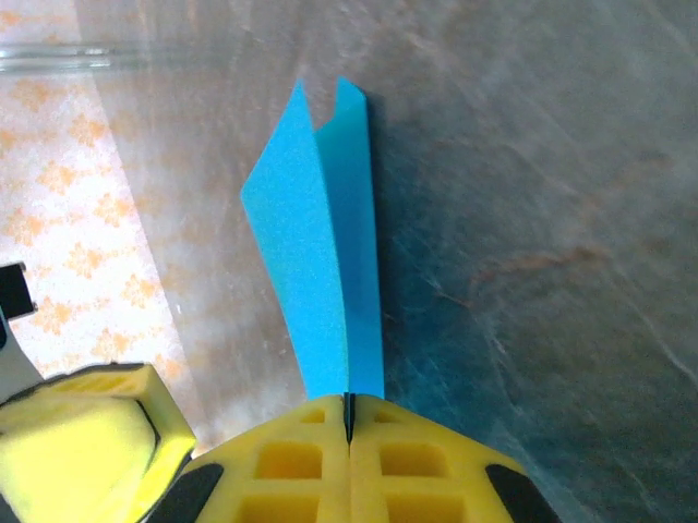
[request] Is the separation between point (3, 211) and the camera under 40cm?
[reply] Nope.
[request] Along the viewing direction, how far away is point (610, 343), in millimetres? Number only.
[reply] 65
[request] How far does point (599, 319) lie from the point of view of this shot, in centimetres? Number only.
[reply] 7
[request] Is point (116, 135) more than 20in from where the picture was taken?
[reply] Yep.
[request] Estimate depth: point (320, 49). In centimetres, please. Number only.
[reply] 11
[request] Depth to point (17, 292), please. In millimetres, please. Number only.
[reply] 174
